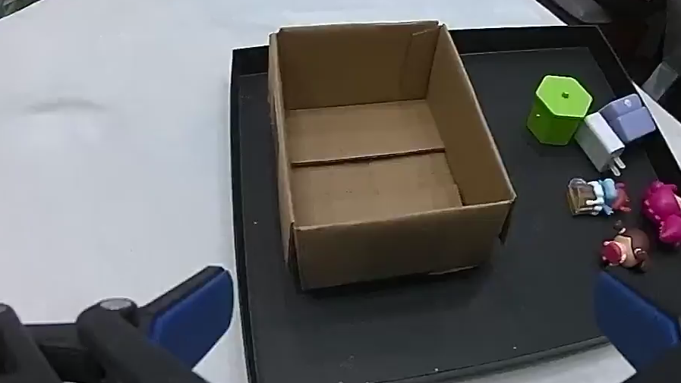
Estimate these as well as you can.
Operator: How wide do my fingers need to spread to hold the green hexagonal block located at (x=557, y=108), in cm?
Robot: 5.1 centimetres
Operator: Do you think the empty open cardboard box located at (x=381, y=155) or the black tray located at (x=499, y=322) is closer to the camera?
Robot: the black tray
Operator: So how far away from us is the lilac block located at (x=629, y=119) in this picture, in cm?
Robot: 52.9 centimetres
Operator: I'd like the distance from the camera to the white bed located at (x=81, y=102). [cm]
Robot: 52.1 centimetres
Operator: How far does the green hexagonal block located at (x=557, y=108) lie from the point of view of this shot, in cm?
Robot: 51.7 centimetres
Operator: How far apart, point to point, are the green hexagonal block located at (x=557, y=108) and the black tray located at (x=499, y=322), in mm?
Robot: 208 millimetres
